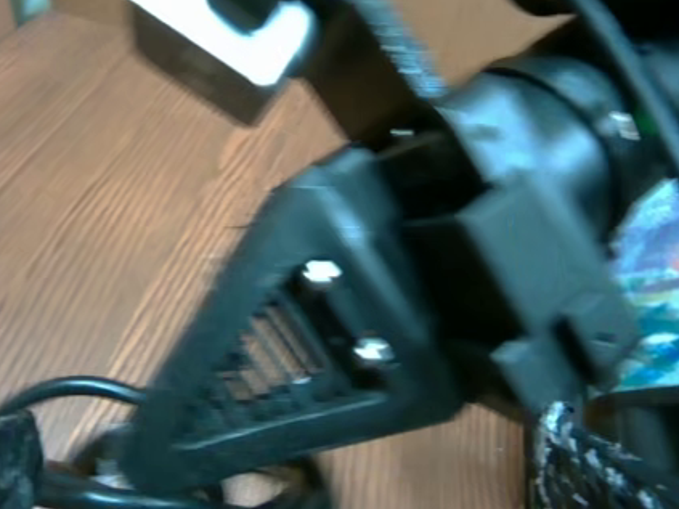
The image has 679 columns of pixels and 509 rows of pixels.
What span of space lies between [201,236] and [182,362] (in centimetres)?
45.1

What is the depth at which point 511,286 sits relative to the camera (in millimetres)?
99

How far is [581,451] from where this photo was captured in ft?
0.286

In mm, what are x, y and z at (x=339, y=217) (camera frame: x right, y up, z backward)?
(0, 8, -111)

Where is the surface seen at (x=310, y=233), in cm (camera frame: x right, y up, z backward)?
(-0.6, 0.4, -11.1)

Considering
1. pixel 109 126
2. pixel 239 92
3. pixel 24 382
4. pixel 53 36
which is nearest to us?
pixel 239 92

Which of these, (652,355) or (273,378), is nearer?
(273,378)

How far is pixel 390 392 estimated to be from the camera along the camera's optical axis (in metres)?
0.118

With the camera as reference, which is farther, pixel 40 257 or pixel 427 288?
pixel 40 257

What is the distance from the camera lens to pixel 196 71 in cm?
12.6

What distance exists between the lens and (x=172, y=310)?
484 mm

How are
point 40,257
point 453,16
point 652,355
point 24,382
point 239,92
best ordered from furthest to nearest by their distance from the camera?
1. point 652,355
2. point 453,16
3. point 40,257
4. point 24,382
5. point 239,92

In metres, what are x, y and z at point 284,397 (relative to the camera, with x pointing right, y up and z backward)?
(-0.013, -0.033, -0.120)

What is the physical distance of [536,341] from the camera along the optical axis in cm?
10.1

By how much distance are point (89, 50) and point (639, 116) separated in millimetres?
780

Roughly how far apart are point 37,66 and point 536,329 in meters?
0.786

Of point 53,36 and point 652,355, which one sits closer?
point 53,36

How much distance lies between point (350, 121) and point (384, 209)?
0.124ft

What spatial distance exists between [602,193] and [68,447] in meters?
0.412

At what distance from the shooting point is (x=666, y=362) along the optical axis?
3.686 feet

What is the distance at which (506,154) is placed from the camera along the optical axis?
99 mm

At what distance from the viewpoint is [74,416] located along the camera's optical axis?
1.327 feet

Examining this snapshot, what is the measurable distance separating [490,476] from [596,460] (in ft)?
1.307
